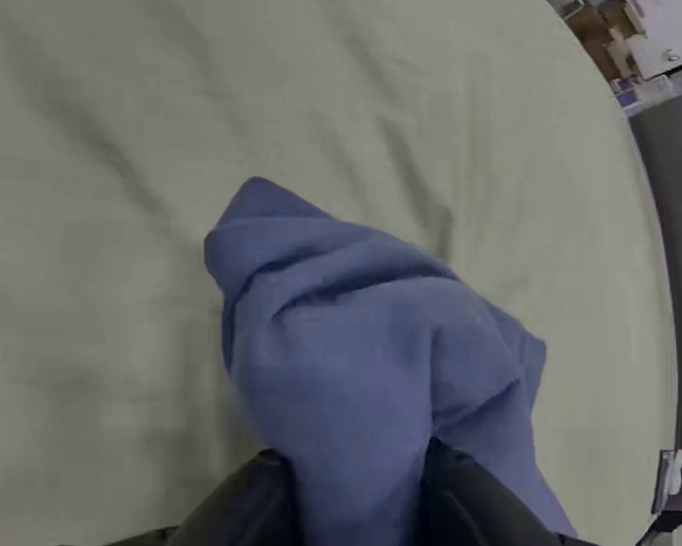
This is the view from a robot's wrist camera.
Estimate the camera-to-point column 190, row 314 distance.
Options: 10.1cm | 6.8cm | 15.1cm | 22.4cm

15.1cm

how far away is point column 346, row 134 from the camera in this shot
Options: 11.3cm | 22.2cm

22.2cm

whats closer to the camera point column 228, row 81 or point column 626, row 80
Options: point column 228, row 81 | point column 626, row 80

point column 228, row 81

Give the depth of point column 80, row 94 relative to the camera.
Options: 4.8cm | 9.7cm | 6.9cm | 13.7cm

13.7cm

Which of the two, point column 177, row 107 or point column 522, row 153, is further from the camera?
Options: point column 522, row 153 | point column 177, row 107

point column 522, row 153

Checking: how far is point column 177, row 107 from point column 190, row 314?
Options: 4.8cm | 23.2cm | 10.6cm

10.6cm

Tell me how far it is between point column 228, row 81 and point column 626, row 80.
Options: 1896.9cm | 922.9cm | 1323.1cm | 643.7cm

643.7cm

